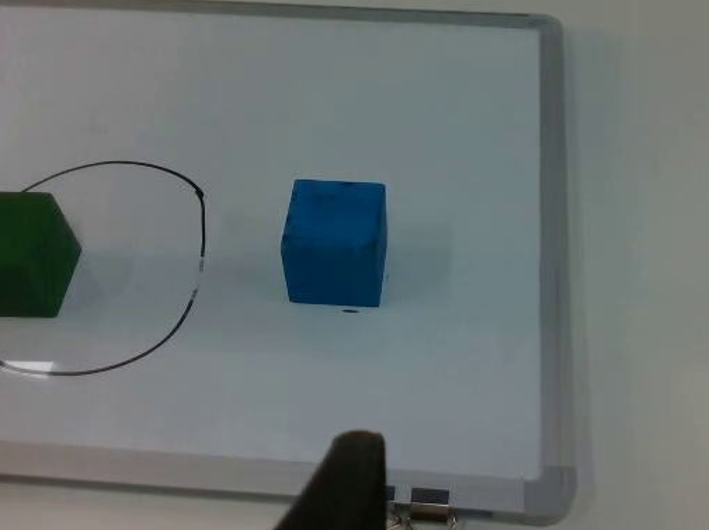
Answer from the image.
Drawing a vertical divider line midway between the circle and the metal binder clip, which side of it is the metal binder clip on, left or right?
Right.
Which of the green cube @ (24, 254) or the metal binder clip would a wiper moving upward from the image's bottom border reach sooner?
The metal binder clip.
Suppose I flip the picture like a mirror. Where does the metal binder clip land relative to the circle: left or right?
Left.
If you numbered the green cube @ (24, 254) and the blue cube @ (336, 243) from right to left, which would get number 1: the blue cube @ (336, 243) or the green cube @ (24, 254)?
The blue cube.
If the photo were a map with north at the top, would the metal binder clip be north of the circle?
No.
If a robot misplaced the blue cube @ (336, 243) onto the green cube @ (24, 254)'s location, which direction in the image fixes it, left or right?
Right.
